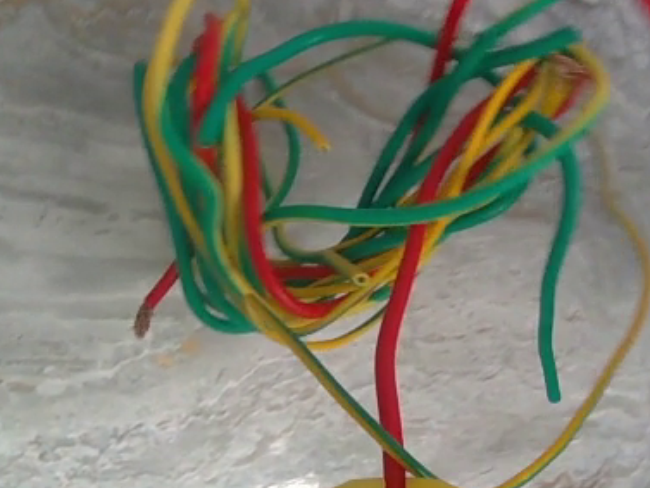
Operator: Camera-wise, pixel (x=226, y=16) or pixel (x=433, y=18), which is closer?
Robot: pixel (x=226, y=16)
Operator: Judging from the image, how far is pixel (x=226, y=16) from pixel (x=433, y=18)? Measure in centimeters.
Robot: 7.4 cm
Operator: Distance, pixel (x=559, y=176) to pixel (x=499, y=268)? Measure in centimeters.
Robot: 4.7 cm
